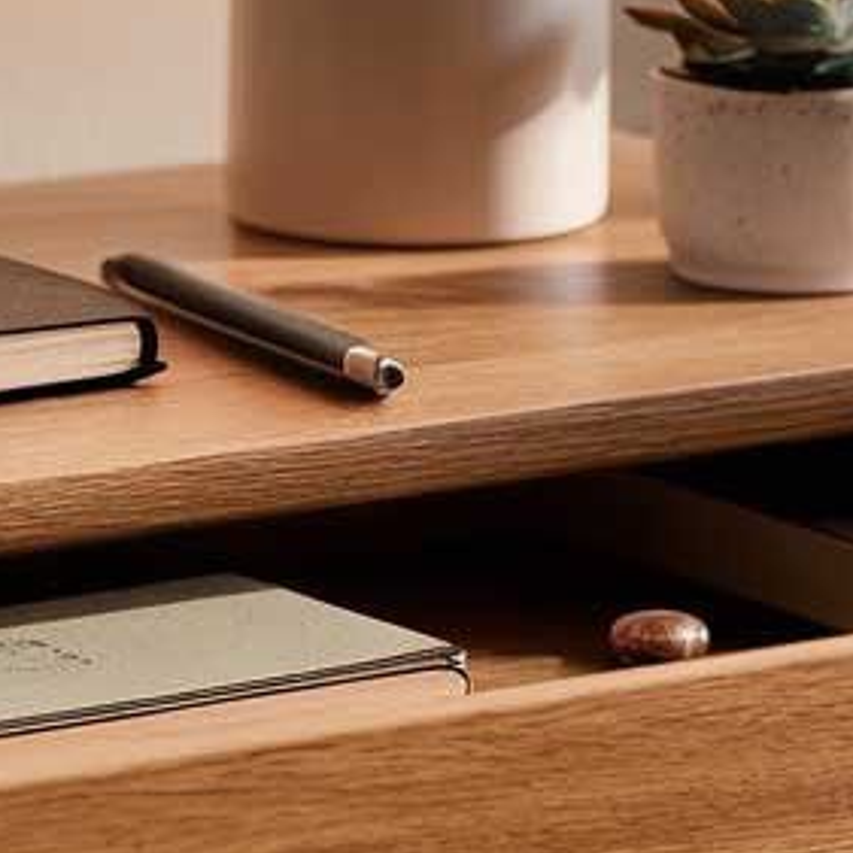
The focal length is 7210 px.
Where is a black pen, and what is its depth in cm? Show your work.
Pixel: (253, 320)
Opposite edges: (101, 262), (402, 380)
Size in the image = sqrt((402 - 101)^2 + (380 - 262)^2) = 323 px
Real size: about 8.2 cm
Depth = focal length * real size / size in the image = 7210 * 8.2 / 323 = 183.0 cm
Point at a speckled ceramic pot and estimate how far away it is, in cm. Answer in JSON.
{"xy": [805, 183], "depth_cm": 187.6}
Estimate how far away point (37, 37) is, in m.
2.102
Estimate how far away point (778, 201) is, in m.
1.877
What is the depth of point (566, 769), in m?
1.535
